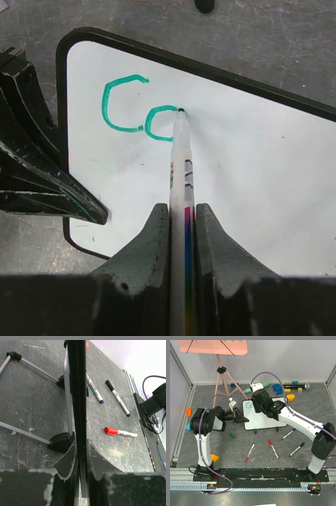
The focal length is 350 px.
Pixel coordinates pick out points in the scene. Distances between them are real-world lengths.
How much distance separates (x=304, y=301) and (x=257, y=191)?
0.184m

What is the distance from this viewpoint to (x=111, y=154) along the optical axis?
0.222 meters

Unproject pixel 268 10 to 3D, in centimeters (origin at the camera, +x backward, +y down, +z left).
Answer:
(-35.8, -16.3, -10.4)

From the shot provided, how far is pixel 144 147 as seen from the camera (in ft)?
0.691

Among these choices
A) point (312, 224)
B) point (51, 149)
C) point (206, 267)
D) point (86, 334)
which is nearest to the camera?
point (86, 334)

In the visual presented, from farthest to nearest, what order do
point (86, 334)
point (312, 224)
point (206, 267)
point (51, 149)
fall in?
point (51, 149) > point (312, 224) > point (206, 267) > point (86, 334)

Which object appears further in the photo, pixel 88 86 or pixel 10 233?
pixel 10 233

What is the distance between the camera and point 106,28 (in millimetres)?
364

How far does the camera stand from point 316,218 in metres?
0.213

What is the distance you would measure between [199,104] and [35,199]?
5.65 inches

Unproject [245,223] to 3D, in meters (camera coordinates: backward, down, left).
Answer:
(-0.234, 0.037, -0.052)

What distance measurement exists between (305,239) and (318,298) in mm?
213

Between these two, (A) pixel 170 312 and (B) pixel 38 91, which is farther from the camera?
(B) pixel 38 91

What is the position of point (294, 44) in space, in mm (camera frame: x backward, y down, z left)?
(-354, -126, -130)

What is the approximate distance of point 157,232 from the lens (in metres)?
0.109

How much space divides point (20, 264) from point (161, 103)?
0.815 ft

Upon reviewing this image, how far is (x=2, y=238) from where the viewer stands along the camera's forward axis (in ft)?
1.150

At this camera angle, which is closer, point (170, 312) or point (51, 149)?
point (170, 312)

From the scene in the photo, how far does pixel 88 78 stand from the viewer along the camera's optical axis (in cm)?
18.7

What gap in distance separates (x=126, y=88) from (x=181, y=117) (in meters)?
0.033

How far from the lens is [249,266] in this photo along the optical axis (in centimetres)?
8.2

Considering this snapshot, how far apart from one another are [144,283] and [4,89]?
186 millimetres

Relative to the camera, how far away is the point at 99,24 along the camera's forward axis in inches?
14.35
